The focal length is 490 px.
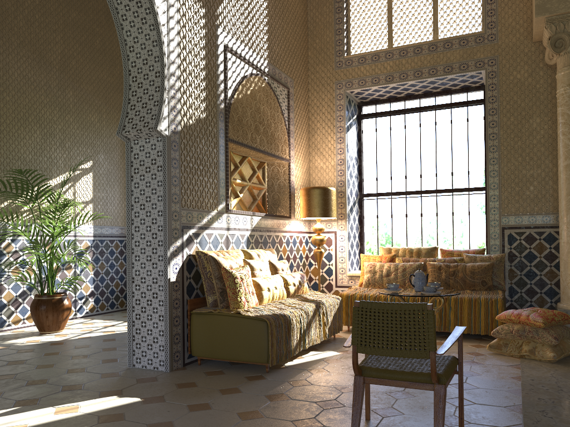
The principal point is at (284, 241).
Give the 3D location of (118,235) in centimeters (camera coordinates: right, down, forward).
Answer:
(-427, -14, 1263)

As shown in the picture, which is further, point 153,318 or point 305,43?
point 305,43

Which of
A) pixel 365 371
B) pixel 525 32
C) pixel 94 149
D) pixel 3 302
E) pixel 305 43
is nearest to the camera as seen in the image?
pixel 365 371

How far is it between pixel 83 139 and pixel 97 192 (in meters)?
1.27

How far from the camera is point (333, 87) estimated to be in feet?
35.4

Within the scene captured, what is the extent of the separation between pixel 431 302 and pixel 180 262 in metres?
3.45

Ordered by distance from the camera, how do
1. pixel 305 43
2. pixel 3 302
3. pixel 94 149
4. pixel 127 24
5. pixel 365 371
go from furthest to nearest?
1. pixel 94 149
2. pixel 305 43
3. pixel 3 302
4. pixel 127 24
5. pixel 365 371

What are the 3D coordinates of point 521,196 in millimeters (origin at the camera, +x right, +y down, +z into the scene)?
(4413, -831, 9205)

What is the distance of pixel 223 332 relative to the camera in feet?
21.4

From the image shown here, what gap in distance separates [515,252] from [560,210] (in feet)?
4.05

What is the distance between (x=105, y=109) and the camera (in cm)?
1230

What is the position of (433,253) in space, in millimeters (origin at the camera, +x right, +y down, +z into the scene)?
(2915, 241, 9685)

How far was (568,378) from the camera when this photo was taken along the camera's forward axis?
234 inches

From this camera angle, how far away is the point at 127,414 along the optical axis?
4.86 m

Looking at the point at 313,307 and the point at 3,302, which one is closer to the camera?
the point at 313,307

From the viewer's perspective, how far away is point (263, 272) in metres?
7.70

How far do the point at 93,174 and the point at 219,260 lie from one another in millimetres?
6551

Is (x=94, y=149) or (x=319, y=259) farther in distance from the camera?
(x=94, y=149)

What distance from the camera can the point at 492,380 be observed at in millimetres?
5915

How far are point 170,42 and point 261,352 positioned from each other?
4.28 m

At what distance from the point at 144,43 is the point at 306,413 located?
5.08 m

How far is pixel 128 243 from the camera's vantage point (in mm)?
6723

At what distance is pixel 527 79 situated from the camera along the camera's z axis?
9.16 m
